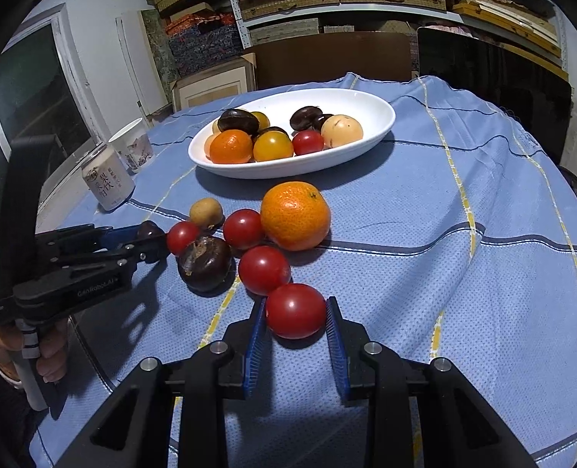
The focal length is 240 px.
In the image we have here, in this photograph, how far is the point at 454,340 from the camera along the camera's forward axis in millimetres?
97

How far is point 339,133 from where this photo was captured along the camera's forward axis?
0.207m

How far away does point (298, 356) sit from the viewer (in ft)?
0.378

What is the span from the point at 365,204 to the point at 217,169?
134mm

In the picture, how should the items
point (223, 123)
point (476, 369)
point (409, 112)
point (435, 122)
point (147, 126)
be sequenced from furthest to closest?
point (147, 126) > point (409, 112) > point (435, 122) > point (223, 123) > point (476, 369)

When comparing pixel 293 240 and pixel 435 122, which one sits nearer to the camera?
pixel 293 240

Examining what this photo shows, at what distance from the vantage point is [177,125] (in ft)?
1.646

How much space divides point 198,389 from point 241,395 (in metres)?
0.014

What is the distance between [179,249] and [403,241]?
0.540 feet

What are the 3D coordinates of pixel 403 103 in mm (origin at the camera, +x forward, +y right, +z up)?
(309, 184, 216)

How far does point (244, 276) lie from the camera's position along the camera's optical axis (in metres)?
0.134

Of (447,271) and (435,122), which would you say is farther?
(435,122)

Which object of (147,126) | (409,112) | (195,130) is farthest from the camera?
(147,126)

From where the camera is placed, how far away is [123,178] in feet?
0.919

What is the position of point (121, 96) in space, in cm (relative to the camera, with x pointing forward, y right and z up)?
(99.4, -103.2, 86.2)

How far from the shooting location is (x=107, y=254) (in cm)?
12.0

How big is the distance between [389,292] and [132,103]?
1.671 meters

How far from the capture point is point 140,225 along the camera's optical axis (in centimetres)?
18.7

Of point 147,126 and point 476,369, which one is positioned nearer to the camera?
point 476,369

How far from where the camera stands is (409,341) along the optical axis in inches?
3.67

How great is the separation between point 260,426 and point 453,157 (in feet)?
0.972

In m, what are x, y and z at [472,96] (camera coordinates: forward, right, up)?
(0.334, 0.400, 0.312)

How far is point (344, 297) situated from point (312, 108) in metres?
0.222
